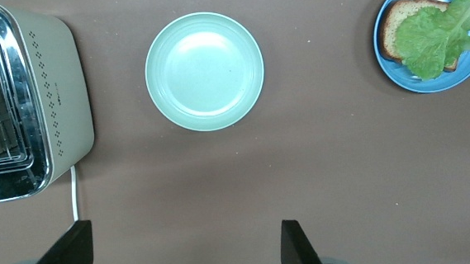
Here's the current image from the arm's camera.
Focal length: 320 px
If the image gets a direction arrow showing which way the gripper must move to reach the toaster located at <13, 61>, does it point right or left? -> left
For the toaster located at <13, 61> to be kept by the crop, which half of the frame should be trimmed off, right or left? -> right
